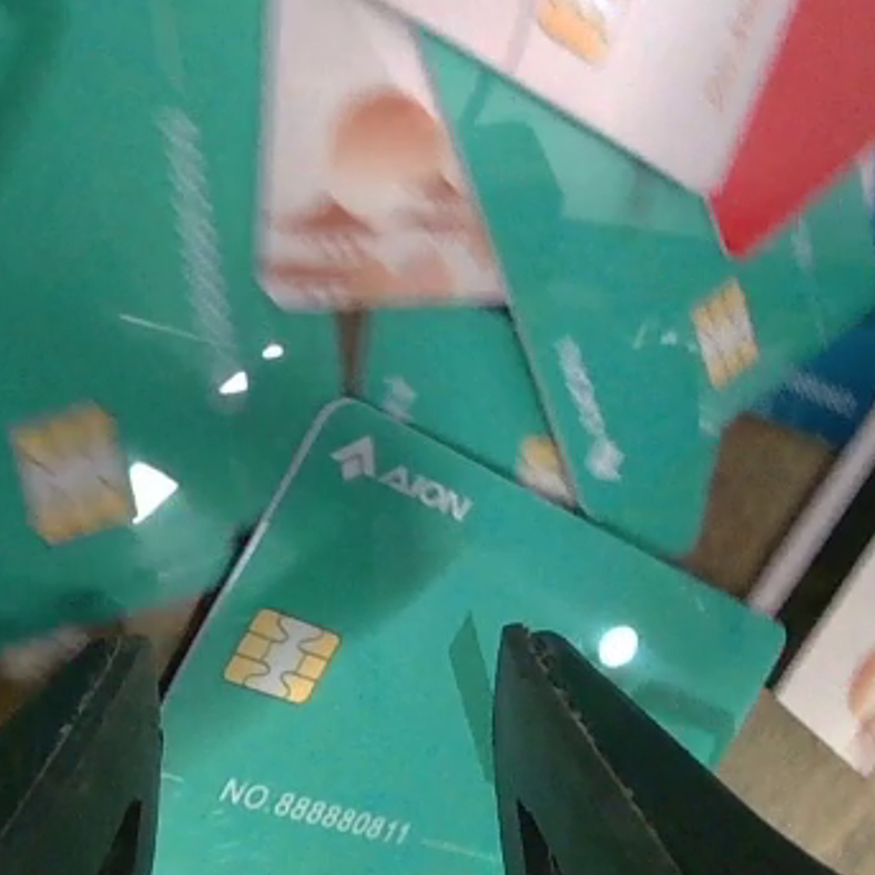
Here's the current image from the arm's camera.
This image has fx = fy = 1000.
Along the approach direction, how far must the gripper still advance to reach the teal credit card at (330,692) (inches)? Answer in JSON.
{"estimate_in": 0.4}
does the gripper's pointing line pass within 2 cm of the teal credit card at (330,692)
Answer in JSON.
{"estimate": true}
